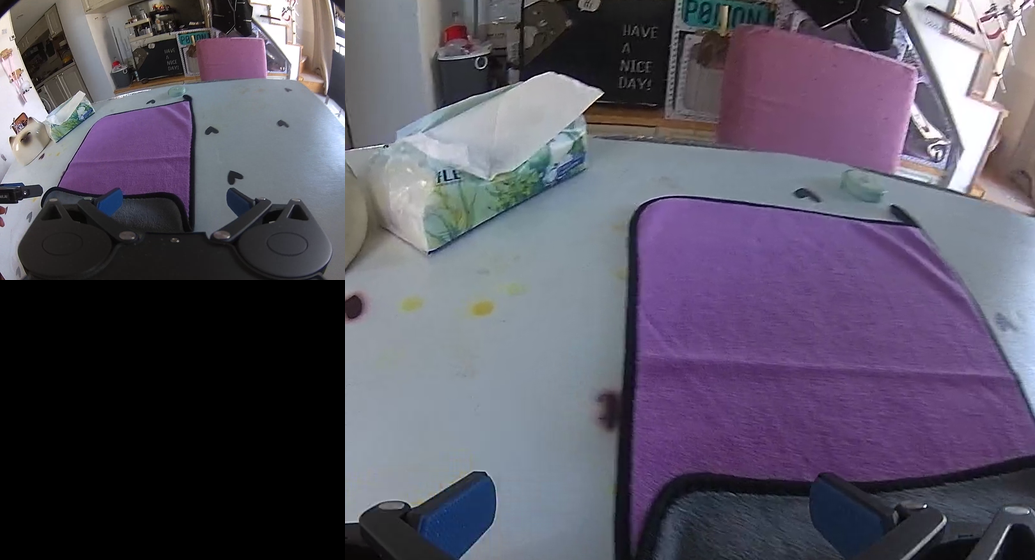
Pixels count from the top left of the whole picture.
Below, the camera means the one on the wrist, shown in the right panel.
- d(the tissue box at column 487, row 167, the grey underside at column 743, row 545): 29.1 centimeters
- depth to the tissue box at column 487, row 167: 31.5 centimeters
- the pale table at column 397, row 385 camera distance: 22.2 centimeters
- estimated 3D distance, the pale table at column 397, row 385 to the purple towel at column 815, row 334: 25.2 centimeters
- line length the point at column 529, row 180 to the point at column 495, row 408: 19.8 centimeters
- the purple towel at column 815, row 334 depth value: 29.6 centimeters
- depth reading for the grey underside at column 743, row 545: 16.8 centimeters
